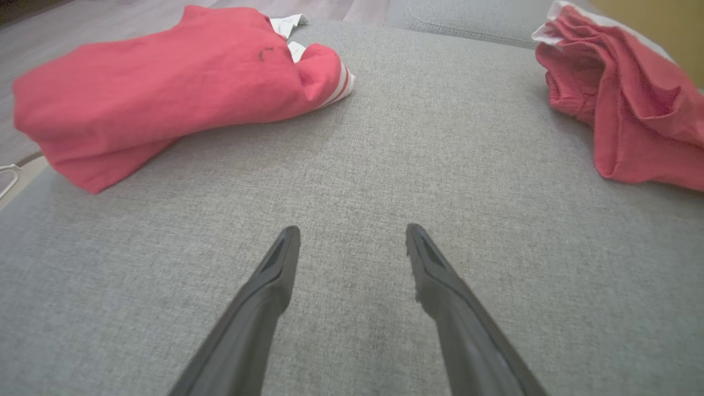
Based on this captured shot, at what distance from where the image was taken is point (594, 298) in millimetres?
126

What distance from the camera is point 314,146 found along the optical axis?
0.569 feet

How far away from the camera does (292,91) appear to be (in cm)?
15.2

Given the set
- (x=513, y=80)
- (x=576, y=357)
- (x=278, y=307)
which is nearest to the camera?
(x=278, y=307)

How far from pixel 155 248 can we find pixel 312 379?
0.321 ft

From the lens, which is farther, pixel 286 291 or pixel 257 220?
pixel 257 220

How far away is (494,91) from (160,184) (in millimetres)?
259

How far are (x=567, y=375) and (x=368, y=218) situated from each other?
11.2cm

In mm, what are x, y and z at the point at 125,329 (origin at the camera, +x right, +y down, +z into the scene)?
(-98, 52, 111)

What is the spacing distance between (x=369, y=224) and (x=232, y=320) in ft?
0.289

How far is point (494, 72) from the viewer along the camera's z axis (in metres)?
0.252

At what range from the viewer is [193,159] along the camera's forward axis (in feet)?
0.538

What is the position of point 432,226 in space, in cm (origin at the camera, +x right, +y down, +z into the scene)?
(4.2, 0.9, 14.3)

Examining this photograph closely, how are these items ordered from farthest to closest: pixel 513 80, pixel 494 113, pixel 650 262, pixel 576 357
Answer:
pixel 513 80, pixel 494 113, pixel 650 262, pixel 576 357

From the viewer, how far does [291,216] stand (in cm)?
14.3

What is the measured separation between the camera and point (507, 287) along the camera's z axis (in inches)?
5.02

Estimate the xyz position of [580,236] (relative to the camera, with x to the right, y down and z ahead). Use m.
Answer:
(0.125, 0.015, 0.143)

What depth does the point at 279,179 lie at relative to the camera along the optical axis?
157 mm

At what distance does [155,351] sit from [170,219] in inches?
2.53

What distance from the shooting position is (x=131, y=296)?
0.389ft

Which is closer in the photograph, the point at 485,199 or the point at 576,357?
the point at 576,357

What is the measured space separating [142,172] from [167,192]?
2.7 centimetres

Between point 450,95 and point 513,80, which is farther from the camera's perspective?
point 513,80
